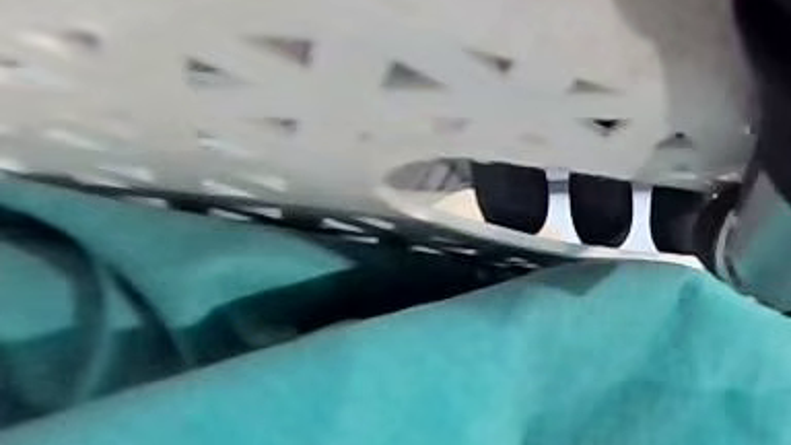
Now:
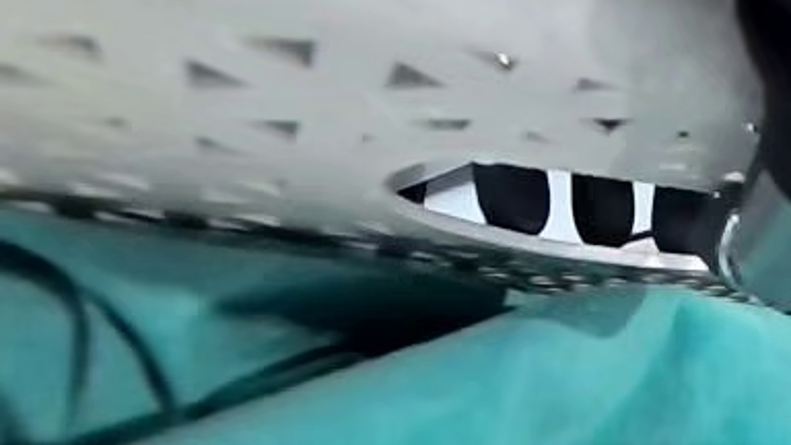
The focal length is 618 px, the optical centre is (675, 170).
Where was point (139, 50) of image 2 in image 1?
moved
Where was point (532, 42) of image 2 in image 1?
moved
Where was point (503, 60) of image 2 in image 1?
moved
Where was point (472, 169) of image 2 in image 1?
on the gripper
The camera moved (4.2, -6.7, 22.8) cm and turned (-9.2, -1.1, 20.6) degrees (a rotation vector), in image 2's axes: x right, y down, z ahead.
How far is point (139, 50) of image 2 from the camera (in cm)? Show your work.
Match in image 1: it moved, so can't triangulate
Depth by eye ≈ 7.2 cm
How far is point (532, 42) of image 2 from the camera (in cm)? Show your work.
Match in image 1: it moved, so can't triangulate
Depth by eye ≈ 7.2 cm
